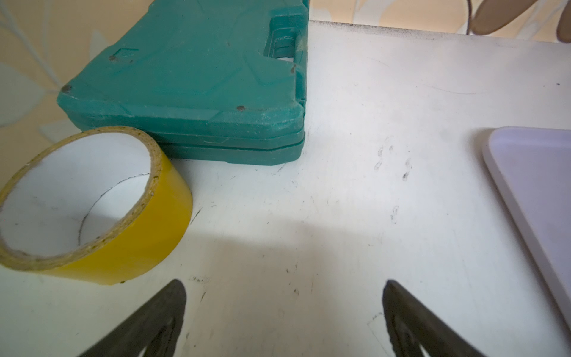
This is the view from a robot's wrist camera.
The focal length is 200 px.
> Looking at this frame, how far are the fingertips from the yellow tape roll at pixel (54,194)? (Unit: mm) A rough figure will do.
169
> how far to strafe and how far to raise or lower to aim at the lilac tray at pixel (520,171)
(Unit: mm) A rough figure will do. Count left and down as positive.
[-211, -13]
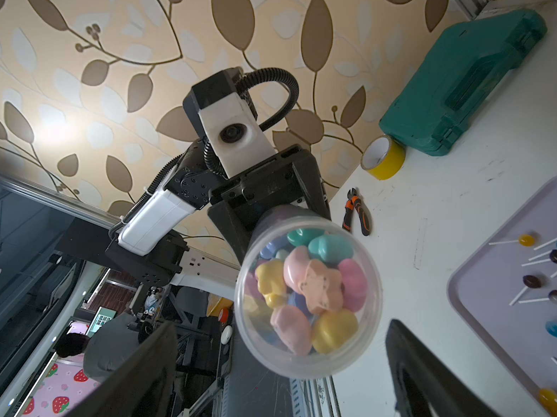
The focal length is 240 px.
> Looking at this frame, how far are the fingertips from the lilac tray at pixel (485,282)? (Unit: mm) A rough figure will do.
364
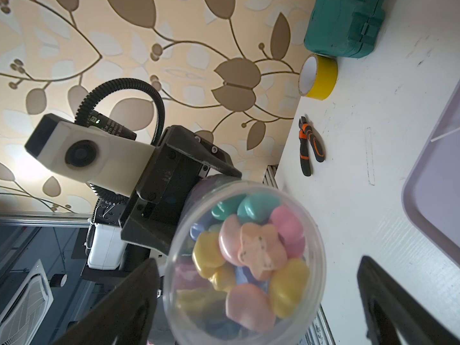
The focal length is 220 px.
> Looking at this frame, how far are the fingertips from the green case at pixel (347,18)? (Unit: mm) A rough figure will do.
397
